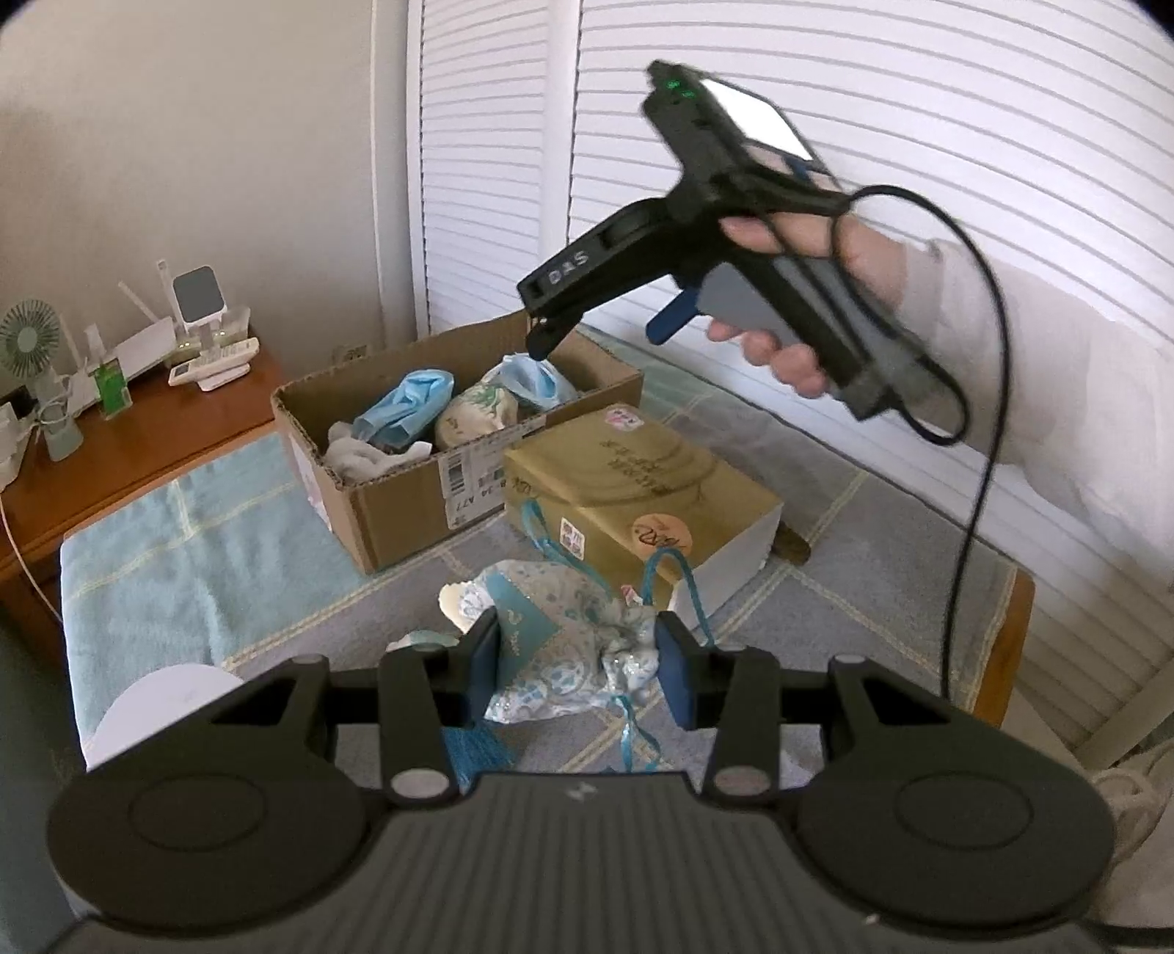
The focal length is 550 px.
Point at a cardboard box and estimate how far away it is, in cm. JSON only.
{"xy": [617, 485], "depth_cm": 28.8}
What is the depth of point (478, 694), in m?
0.102
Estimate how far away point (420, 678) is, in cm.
8.7
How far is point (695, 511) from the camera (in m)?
0.275
